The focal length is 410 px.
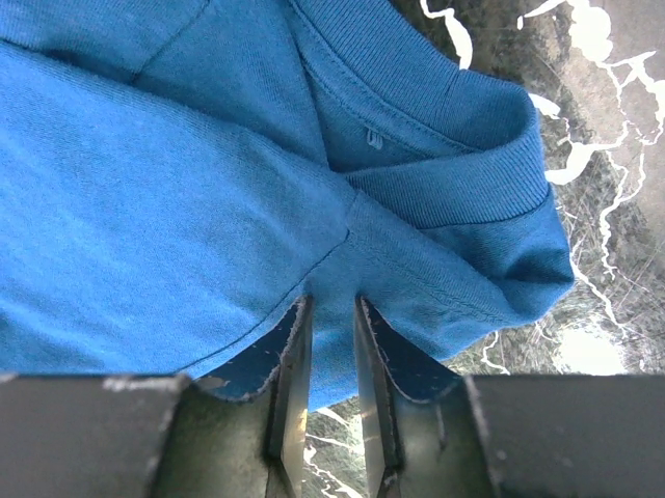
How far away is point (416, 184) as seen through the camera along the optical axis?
4.63 inches

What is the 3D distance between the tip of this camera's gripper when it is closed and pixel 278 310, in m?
0.020

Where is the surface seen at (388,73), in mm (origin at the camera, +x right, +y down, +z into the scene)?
(14, -48, 108)

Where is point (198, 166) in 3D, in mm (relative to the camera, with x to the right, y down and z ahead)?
(-43, -27, 125)

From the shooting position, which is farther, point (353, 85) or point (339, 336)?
point (339, 336)

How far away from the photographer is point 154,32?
0.111 meters

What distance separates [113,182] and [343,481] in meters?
0.187

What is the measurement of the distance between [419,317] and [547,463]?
0.107 metres

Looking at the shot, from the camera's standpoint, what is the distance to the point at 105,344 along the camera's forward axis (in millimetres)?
184

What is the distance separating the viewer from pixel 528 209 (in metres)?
0.112

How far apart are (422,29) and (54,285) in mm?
172

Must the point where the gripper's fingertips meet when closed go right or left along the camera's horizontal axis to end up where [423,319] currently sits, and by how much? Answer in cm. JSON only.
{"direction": "right", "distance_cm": 3.1}

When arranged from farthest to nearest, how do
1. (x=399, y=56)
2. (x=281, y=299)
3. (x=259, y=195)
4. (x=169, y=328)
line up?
(x=169, y=328), (x=281, y=299), (x=259, y=195), (x=399, y=56)

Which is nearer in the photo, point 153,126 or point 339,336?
point 153,126

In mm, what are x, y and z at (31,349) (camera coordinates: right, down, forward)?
(-145, 46, 191)

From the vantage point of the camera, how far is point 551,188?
0.373ft

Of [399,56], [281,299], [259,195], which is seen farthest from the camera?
[281,299]

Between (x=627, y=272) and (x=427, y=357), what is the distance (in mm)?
85

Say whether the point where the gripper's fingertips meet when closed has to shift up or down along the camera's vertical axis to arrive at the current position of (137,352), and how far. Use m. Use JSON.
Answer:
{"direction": "down", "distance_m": 0.025}

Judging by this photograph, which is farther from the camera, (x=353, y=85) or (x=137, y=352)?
(x=137, y=352)

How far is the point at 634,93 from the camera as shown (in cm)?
10.6

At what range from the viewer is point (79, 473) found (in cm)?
3.0

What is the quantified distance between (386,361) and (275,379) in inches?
0.94

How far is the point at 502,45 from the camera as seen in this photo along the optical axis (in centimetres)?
10.6

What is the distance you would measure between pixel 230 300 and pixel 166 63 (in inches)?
3.22

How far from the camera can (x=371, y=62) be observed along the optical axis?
0.107 metres

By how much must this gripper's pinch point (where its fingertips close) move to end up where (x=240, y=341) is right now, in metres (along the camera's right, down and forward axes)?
(-0.037, 0.016, 0.015)
